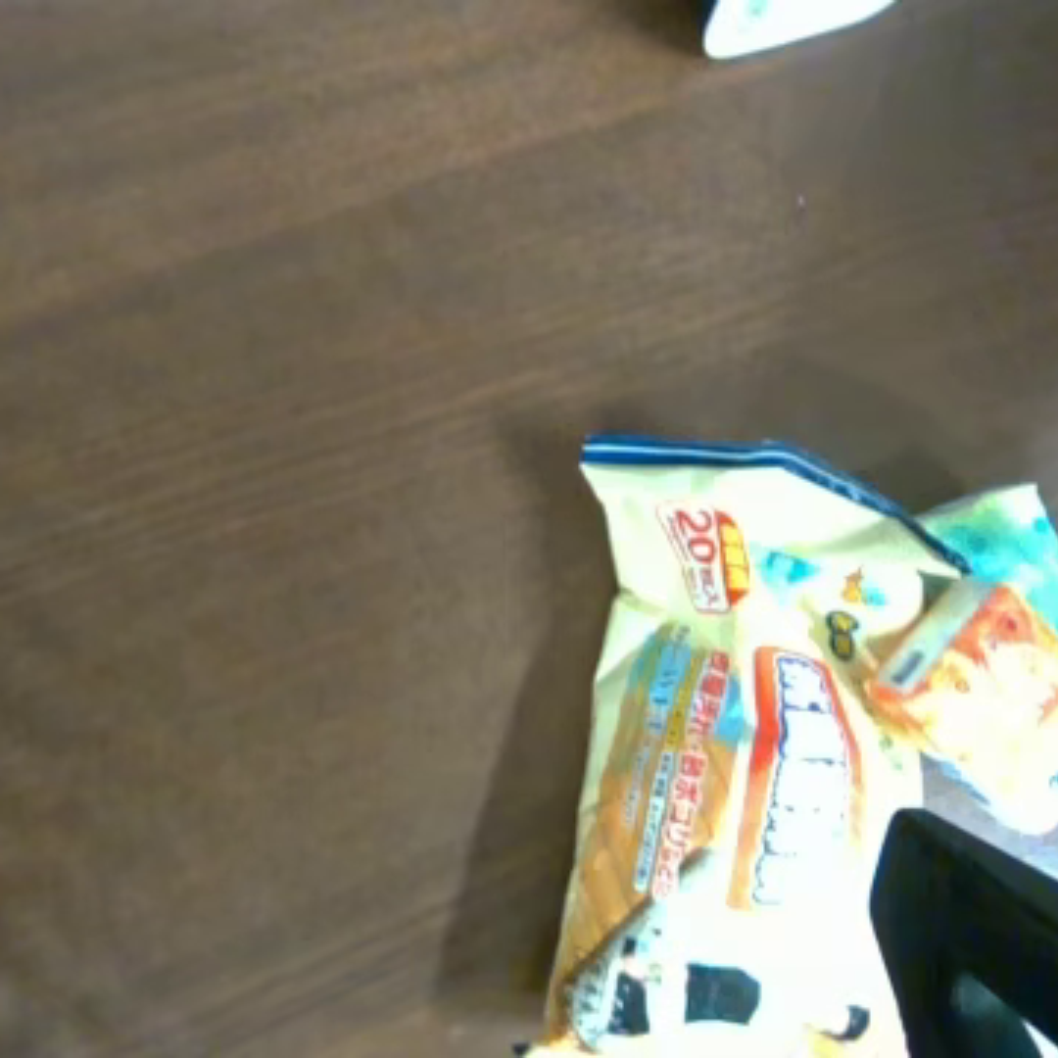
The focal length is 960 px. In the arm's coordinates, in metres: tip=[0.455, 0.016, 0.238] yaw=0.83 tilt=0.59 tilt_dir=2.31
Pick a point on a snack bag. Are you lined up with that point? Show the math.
Snack bag: at (985, 692)
Going straight down, the gripper lands at: (367, 718)
Gap right in the image ≈ 0.197 m
Gap up in the image ≈ 0.012 m
Image right, in the arm's axes = (cos(yaw), sin(yaw)) = (cos(0.83), sin(0.83)) = (0.675, 0.738)
Image up, in the arm's axes = (-sin(yaw), cos(yaw)) = (-0.738, 0.675)
Move = gap right × image right + gap up × image up = 0.197 × (0.675, 0.738) + 0.012 × (-0.738, 0.675) = (0.124, 0.153) m
Goal = tip + move = (0.455, 0.016) + (0.124, 0.153) = (0.579, 0.169) m
Distance to move = √(0.124² + 0.153²) = 0.197 m
Lined up (within 0.02 m)? 0.197 ≥ 0.02, so no
